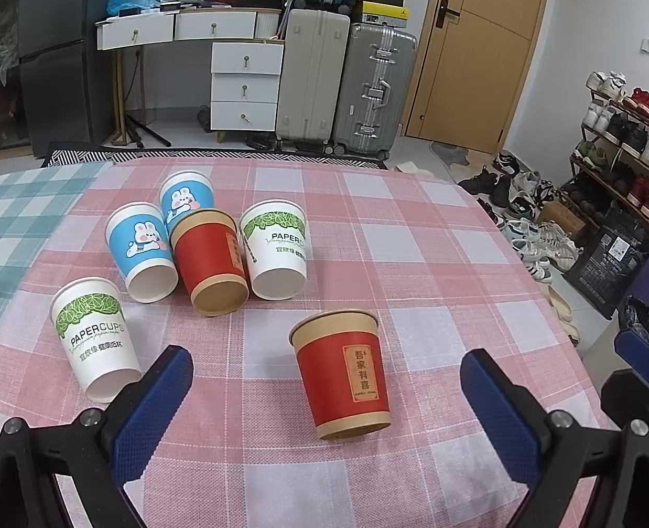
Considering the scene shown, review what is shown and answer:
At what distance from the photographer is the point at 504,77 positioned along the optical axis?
195.7cm

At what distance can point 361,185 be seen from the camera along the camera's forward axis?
54.2cm

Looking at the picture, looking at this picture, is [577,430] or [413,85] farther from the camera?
[413,85]

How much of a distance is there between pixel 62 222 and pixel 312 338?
41.4 cm

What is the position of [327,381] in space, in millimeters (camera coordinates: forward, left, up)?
(212, -2, -80)

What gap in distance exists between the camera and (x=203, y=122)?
177.9cm

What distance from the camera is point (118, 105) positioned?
1.452m

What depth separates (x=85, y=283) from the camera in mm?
214

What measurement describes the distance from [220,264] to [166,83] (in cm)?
209.9

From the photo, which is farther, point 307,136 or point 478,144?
point 478,144

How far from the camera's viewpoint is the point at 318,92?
149.9 centimetres

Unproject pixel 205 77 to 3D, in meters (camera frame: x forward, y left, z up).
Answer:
(1.751, 0.782, 1.207)

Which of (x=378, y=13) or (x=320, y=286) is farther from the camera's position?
(x=378, y=13)

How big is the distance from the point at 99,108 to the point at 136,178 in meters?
1.534

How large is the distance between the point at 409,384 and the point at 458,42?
7.897 feet

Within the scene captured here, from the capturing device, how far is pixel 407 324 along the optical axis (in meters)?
0.330

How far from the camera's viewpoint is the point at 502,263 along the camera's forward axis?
0.440m

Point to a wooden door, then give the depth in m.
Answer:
(482, 31), 1.689 m
